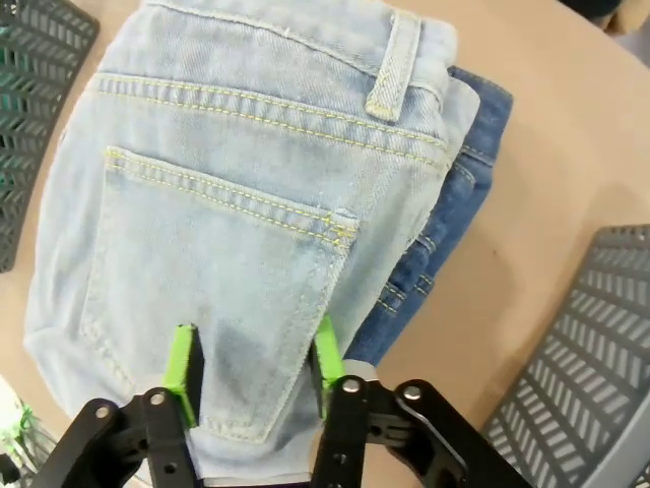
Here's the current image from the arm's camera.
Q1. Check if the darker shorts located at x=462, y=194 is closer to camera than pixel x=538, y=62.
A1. yes

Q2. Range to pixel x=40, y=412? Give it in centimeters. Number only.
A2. 31.1

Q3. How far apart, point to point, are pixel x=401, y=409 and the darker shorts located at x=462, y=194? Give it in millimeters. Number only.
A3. 113

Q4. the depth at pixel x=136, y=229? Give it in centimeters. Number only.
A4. 15.4

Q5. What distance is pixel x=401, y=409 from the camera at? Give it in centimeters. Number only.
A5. 9.4

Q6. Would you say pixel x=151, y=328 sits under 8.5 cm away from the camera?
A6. no

